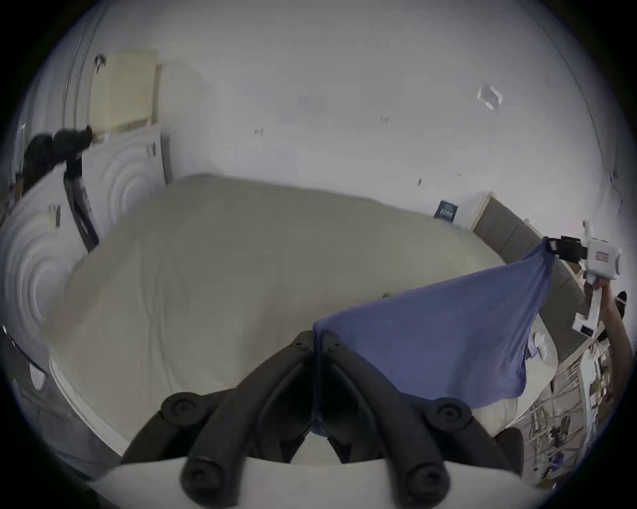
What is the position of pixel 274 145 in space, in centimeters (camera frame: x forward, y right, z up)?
(88.6, -24.1, 59.2)

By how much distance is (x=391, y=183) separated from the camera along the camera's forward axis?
101.7 cm

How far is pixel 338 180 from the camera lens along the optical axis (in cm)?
101.6

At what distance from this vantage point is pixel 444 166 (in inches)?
36.27

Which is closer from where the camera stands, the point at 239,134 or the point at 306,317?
the point at 306,317

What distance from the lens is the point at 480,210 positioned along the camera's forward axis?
3.364ft

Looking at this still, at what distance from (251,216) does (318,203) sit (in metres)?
0.325

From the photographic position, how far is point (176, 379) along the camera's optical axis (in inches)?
8.71

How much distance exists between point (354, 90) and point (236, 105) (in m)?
0.615

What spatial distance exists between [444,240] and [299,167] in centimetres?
87.4

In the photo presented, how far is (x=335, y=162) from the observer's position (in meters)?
0.951

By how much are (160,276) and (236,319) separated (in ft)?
0.806

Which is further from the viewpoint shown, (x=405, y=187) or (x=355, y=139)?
(x=405, y=187)

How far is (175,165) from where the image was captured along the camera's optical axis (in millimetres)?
895

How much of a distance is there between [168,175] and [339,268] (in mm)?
1285

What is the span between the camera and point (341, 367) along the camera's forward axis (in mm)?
73

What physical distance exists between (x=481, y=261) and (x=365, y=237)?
2.255 feet

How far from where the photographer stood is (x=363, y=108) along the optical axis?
0.753m

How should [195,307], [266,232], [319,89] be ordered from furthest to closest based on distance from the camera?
[319,89]
[266,232]
[195,307]

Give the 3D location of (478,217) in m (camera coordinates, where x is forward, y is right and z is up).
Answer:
(1.042, 1.173, 0.276)

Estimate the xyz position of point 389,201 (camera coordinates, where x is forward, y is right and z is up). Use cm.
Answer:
(109.4, 43.8, 33.4)

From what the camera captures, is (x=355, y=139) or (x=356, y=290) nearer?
(x=356, y=290)

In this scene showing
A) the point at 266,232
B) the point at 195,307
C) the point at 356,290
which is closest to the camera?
the point at 195,307
